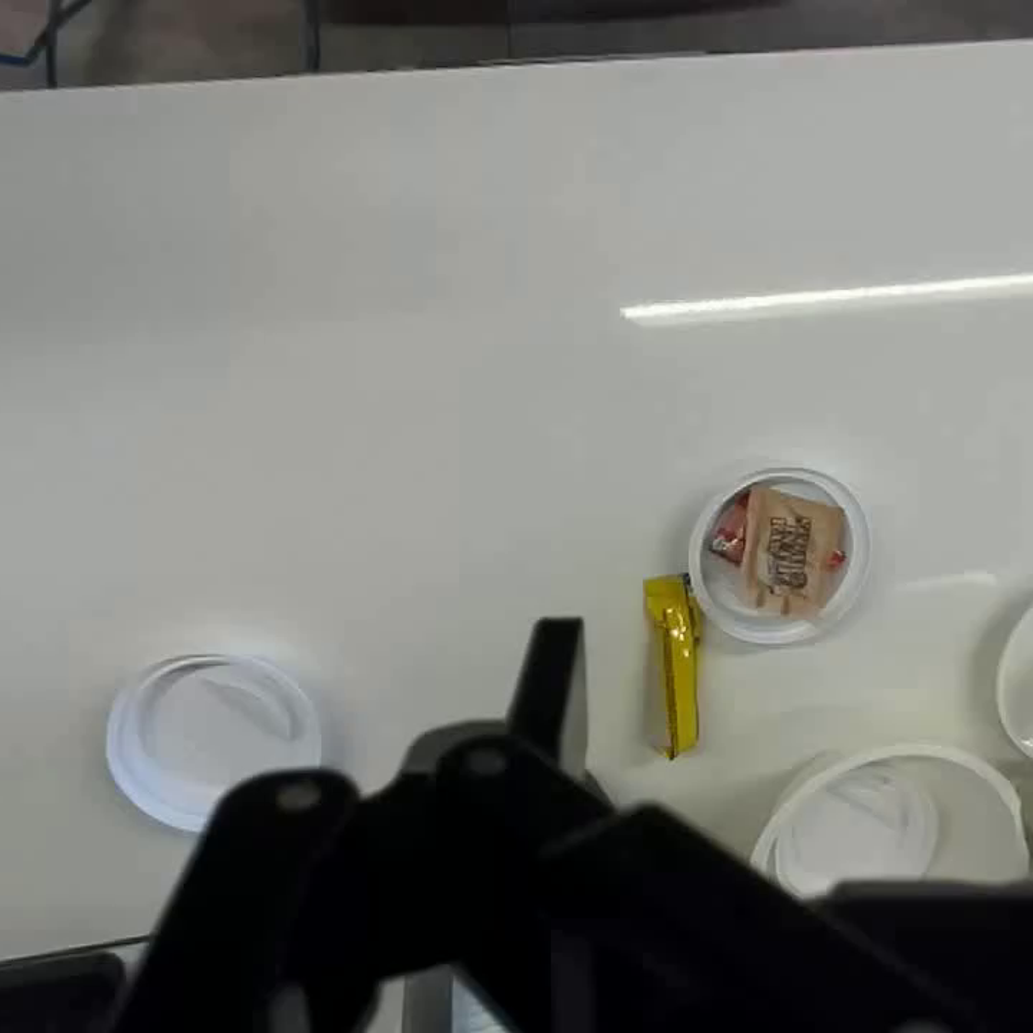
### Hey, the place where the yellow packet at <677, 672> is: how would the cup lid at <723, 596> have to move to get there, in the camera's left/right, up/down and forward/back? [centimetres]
Left by 2.3 cm, down by 3.7 cm and back by 1.0 cm.

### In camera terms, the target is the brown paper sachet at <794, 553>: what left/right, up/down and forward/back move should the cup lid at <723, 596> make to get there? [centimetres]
Right by 3.3 cm, up by 2.3 cm and back by 2.4 cm.

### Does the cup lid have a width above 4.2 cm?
Yes.

